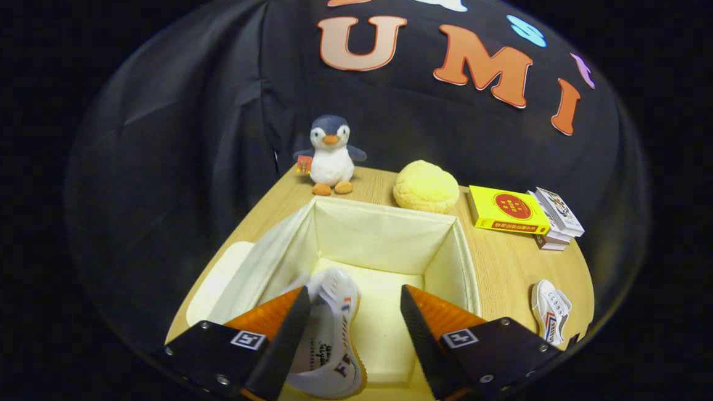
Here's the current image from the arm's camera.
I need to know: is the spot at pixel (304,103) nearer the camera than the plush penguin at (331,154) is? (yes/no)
no
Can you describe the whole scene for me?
A two-fingered gripper with orange pads reaches over a cream bin that has a white shoe in it, on a light wooden table. Around the bin are a plush penguin, a round yellow object, some small boxes and another white shoe. Behind the table hangs a black cloth decorated with colourful letters.
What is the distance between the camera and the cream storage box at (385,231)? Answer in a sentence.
The z-distance from the camera to the cream storage box at (385,231) is 26.2 centimeters.
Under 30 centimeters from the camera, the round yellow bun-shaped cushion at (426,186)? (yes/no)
no
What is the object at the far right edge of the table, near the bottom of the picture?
It is a white sneaker with coloured stripes on its side.
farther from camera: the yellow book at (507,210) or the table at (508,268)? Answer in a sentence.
Between the yellow book at (507,210) and the table at (508,268), the more distant from the lens is the yellow book.
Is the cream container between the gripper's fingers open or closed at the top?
Open at the top.
